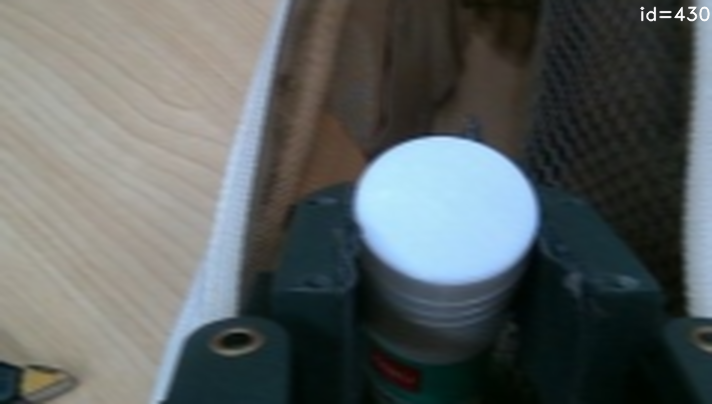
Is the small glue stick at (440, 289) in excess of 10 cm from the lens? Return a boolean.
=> False
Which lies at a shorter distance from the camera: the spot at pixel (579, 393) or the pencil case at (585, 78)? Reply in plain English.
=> Checking the spot at pixel (579, 393) against the pencil case at (585, 78), the one with less depth is the spot at pixel (579, 393).
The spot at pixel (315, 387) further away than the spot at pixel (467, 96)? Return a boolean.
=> False
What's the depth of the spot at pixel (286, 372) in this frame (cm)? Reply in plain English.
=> The distance between the lens and the spot at pixel (286, 372) is 6.5 cm.
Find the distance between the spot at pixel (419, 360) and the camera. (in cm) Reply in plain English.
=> The distance from the camera to the spot at pixel (419, 360) is 9.4 cm.
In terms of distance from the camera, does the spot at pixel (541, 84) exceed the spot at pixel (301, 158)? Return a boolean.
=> True
